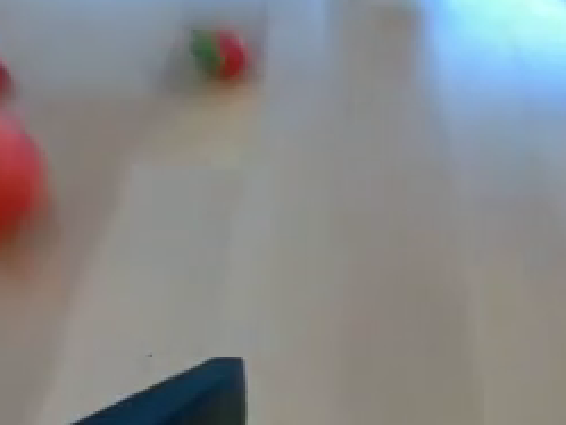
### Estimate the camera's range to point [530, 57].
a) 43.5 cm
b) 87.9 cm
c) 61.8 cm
a

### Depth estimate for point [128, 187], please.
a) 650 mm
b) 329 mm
b

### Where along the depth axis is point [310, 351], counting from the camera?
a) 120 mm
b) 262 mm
b

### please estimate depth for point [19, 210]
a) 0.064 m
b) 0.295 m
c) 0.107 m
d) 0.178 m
b

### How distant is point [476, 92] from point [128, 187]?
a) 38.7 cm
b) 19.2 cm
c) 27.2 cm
b

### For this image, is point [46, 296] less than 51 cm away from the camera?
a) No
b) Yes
b

